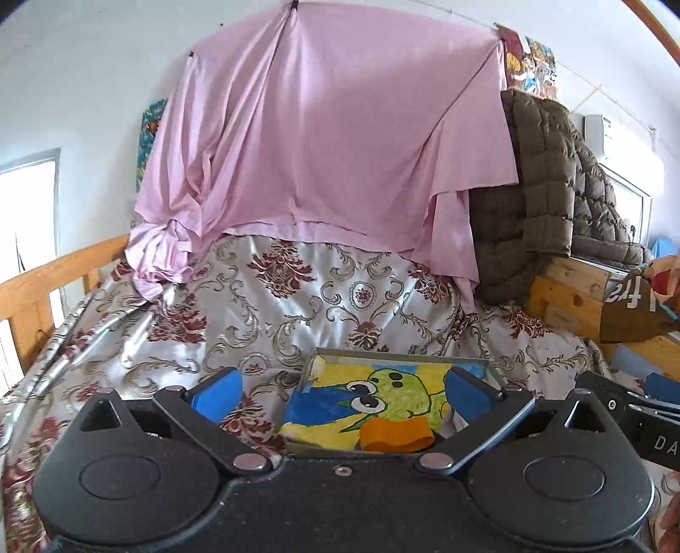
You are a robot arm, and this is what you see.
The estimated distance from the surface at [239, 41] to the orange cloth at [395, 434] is 132.6 cm.
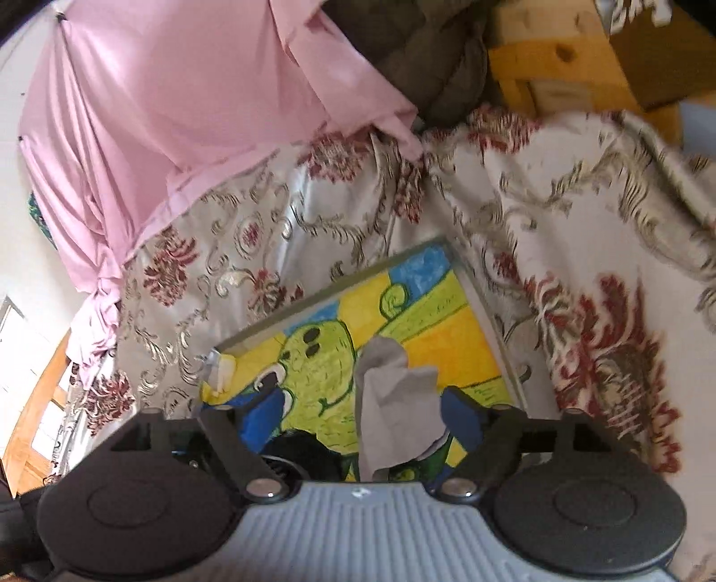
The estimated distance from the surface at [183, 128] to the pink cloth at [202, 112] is 6.4 cm.
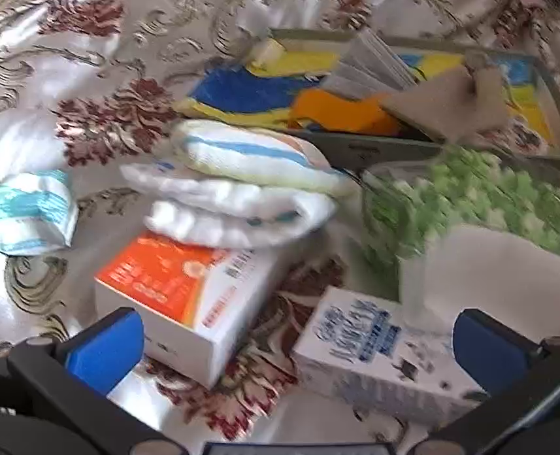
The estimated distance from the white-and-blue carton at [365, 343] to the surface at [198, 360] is 8.7 cm.
